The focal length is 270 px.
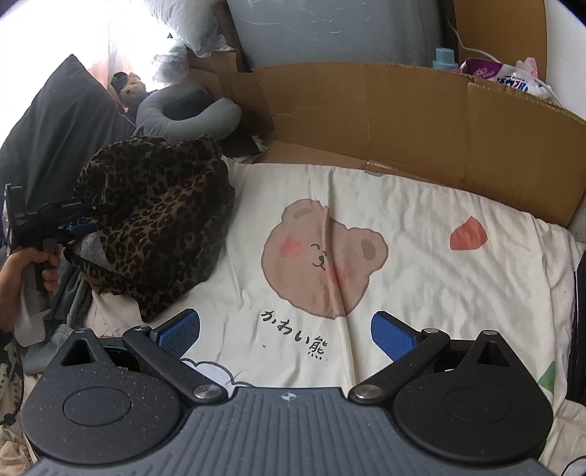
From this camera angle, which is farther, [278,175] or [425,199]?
[278,175]

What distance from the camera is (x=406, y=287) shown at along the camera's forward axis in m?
0.319

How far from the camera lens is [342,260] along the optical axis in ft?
1.221

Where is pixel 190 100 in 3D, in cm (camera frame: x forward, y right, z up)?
(65.4, -27.8, 41.6)

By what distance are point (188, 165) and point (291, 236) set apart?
219 mm

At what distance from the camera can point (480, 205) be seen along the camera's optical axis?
1.177 ft

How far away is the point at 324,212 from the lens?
0.430 metres

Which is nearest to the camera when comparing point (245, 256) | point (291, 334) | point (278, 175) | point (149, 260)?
point (291, 334)

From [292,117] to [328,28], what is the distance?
0.816ft

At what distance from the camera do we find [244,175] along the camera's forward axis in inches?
22.34

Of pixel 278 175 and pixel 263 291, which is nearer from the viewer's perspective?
pixel 263 291

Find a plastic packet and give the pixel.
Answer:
(513,79)

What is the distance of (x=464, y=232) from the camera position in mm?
343

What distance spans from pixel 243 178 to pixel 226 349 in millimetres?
367

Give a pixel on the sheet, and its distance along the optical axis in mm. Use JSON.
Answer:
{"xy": [421, 234], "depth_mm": 365}

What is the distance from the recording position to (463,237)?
0.340 m

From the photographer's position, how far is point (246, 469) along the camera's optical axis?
1.35 inches

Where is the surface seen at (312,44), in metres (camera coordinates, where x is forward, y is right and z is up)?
(0.447, 0.048, 0.419)

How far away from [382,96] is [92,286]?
0.650 metres
